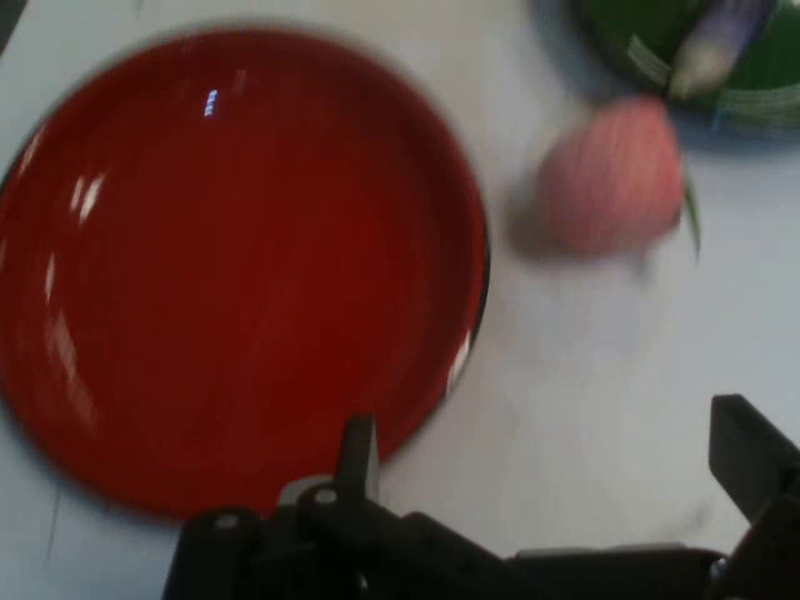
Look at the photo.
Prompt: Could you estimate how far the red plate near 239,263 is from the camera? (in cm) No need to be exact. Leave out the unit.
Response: 39

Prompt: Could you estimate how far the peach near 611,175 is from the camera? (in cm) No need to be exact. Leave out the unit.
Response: 35

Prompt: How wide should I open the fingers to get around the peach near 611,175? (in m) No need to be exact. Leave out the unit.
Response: 0.07

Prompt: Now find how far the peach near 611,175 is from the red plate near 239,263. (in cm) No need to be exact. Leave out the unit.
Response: 19

